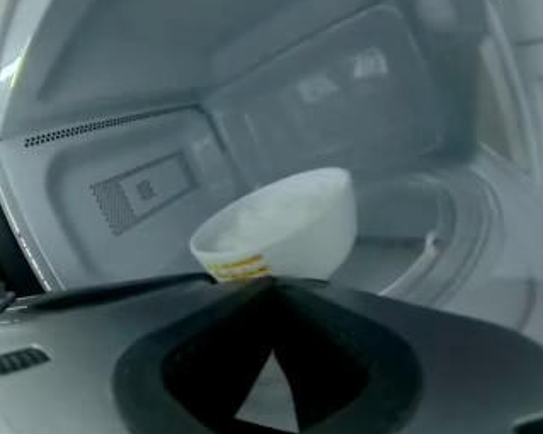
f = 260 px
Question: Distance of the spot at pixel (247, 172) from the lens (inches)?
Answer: 14.3in

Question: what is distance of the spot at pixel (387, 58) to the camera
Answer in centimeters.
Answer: 22.0cm

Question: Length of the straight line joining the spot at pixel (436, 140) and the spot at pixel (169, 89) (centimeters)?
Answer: 29.1cm

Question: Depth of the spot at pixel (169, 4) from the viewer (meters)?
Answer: 0.091m

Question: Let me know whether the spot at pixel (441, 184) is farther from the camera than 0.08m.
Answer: Yes

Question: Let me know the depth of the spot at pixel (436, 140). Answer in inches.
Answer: 9.5in

